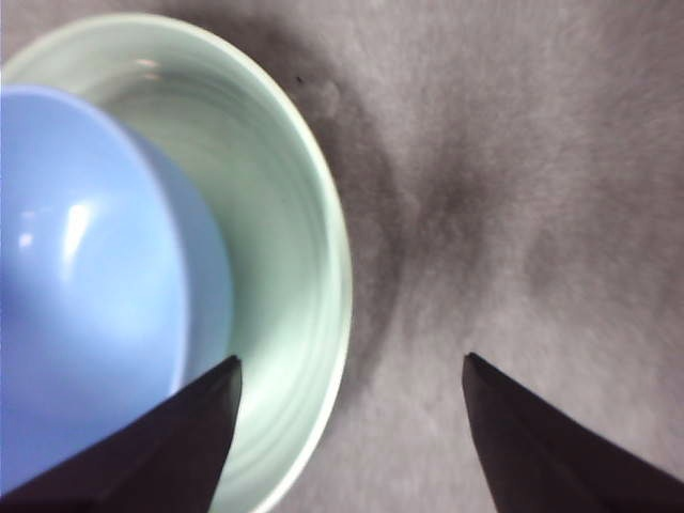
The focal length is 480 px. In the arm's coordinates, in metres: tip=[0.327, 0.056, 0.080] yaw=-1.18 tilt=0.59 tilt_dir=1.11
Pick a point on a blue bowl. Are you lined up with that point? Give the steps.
Blue bowl: at (118, 289)
Where the gripper would land: (411, 346)
Offset right in the picture ≈ -0.132 m
Offset up in the picture ≈ 0.019 m
Picture right, in the arm's axes = (cos(yaw), sin(yaw)) = (cos(-1.18), sin(-1.18)) = (0.381, -0.925)
Picture up, in the arm's axes = (-sin(yaw), cos(yaw)) = (0.925, 0.381)
Move = offset right × picture right + offset up × picture up = -0.132 × (0.381, -0.925) + 0.019 × (0.925, 0.381) = (-0.033, 0.129) m
Target = tip + move = (0.327, 0.056) + (-0.033, 0.129) = (0.294, 0.185) m
Distance to move = √((-0.033)² + 0.129²) = 0.133 m
Lined up (within 0.02 m)? 0.133 ≥ 0.02, so no
